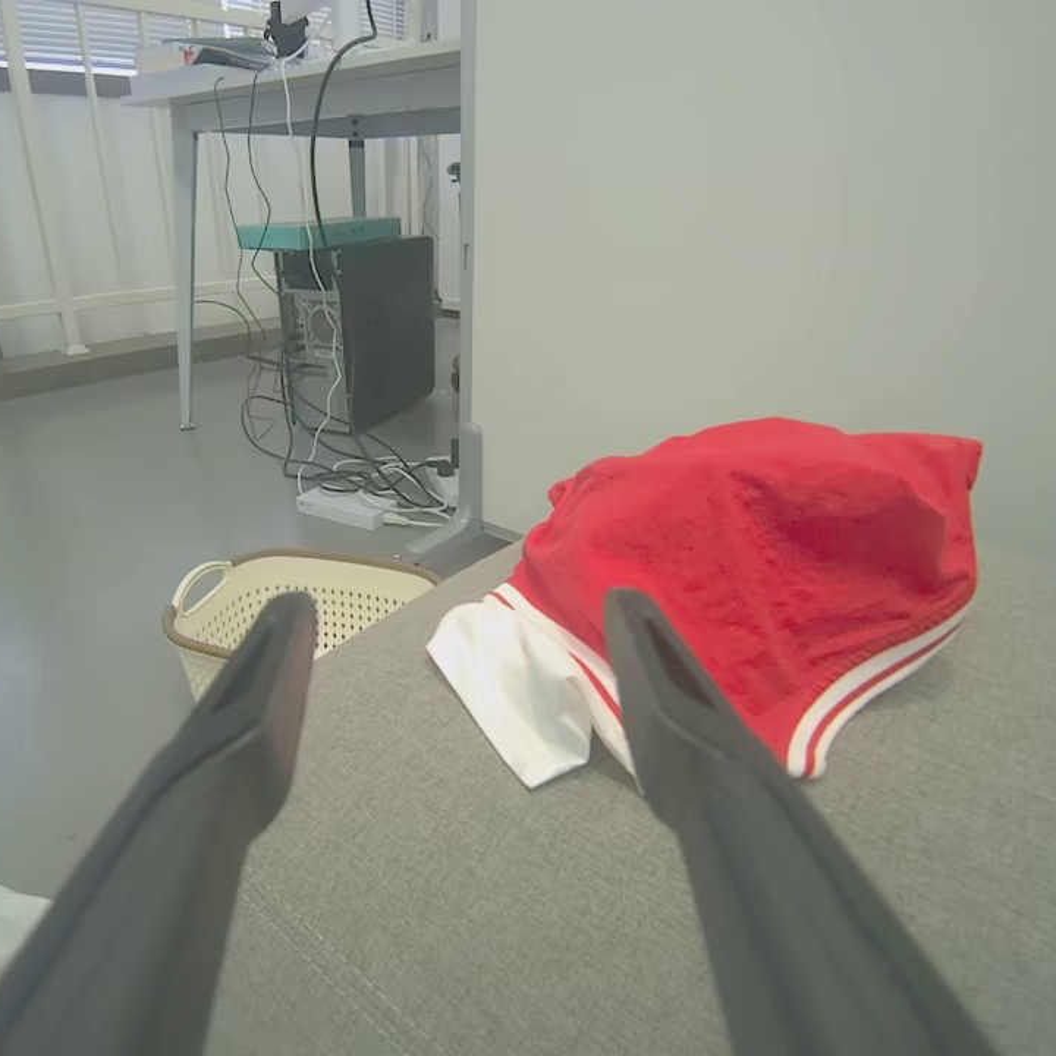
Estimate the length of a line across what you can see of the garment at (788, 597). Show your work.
Actual size ≈ 21.6 cm
Endpoints: (459, 608), (972, 591)
Size in pixels = √((972 − 459)² + (608 − 591)²) = 513 px
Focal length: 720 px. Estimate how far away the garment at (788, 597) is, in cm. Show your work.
Distance = focal length × actual size / size in pixels = 720 × 21.6 / 513 = 30.3 cm
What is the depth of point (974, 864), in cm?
22.6
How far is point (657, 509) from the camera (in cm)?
30.7
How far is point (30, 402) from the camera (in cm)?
196.0
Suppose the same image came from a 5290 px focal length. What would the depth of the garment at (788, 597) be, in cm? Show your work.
Distance = focal length × actual size / size in pixels = 5290 × 21.6 / 513 = 222.7 cm
